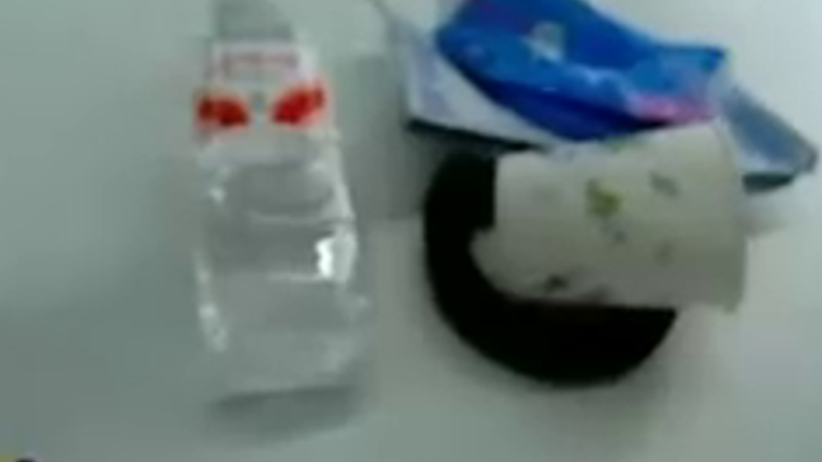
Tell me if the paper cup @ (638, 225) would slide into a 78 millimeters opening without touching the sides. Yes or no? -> yes
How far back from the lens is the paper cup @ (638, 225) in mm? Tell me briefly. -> It's about 228 millimeters away.
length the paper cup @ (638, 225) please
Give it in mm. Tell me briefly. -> Maybe 82 millimeters.
